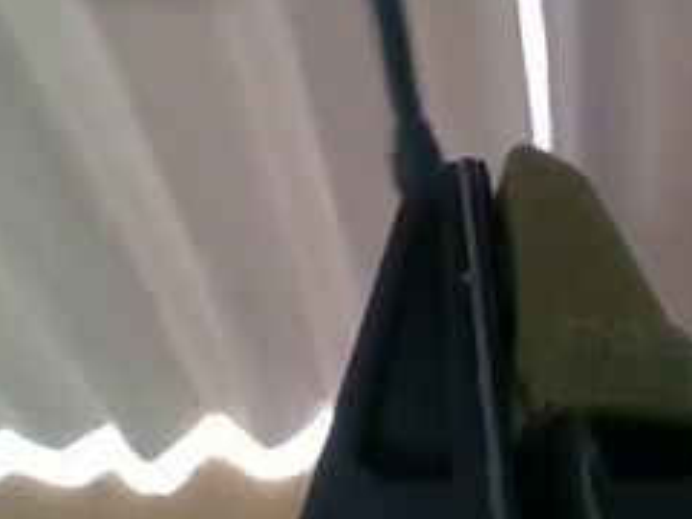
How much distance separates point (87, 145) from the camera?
886 mm

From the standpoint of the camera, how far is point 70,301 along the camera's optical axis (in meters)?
1.068

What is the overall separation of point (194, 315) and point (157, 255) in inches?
4.13

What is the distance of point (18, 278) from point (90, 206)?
15.4 centimetres

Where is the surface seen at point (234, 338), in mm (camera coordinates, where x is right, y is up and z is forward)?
(-126, -91, 1107)

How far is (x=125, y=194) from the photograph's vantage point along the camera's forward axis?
93.3 centimetres

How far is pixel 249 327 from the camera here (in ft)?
3.564

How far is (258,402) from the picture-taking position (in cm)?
120.5

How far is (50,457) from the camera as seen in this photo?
1.332 meters

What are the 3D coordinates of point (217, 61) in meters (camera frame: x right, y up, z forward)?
(-0.107, 0.171, 0.806)

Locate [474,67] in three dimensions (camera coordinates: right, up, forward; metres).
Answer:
(0.113, 0.166, 0.792)

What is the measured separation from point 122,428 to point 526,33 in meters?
0.787

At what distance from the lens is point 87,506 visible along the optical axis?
4.472 ft

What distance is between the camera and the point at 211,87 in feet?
2.717

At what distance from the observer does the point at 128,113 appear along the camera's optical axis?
2.812 ft

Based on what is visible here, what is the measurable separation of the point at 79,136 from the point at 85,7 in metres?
0.146
